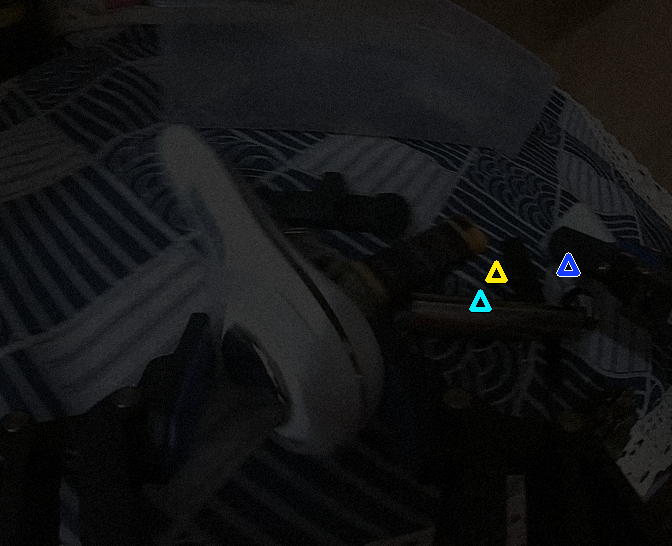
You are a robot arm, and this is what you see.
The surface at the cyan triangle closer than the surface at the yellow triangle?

Yes.

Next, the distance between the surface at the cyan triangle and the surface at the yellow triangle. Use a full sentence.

A straight line from the surface at the cyan triangle to the surface at the yellow triangle would be 4.2 centimetres long.

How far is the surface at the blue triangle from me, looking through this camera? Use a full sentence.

The distance from the camera to the surface at the blue triangle is 17.1 centimetres.

